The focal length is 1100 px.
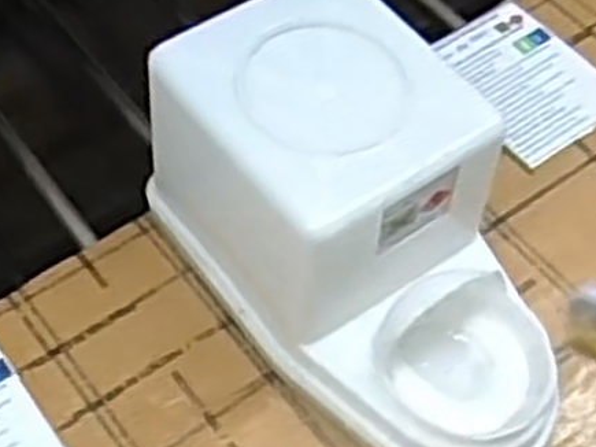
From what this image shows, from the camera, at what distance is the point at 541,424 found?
430 mm

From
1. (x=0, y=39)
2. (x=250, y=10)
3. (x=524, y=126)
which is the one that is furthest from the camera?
(x=0, y=39)

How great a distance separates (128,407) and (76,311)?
0.167 ft

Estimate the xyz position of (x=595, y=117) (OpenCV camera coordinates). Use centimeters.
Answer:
(14.6, -5.3, 54.6)

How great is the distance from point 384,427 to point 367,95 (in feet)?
0.41

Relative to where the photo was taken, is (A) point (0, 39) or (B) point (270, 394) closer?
(B) point (270, 394)

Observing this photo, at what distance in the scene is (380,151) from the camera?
1.279 feet

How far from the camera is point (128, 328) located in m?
0.46

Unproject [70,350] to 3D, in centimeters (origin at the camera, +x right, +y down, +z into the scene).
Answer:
(-9.5, 5.3, 45.6)

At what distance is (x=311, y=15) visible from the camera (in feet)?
1.41

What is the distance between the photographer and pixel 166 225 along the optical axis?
1.594 ft

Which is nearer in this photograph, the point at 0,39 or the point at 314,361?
the point at 314,361

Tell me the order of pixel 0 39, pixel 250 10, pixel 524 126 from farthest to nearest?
pixel 0 39, pixel 524 126, pixel 250 10

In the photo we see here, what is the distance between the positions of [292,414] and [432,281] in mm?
78

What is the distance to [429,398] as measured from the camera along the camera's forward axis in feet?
1.40

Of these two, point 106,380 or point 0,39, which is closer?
point 106,380

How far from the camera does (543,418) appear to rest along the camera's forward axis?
0.43 metres

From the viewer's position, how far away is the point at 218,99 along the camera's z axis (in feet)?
1.31

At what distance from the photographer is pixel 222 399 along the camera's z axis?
1.468 feet

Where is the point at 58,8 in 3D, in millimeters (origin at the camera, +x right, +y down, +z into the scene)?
(-217, -194, 970)

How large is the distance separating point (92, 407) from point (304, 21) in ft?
0.58

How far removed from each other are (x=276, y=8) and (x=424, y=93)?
0.07 meters

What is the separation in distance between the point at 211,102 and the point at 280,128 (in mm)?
28
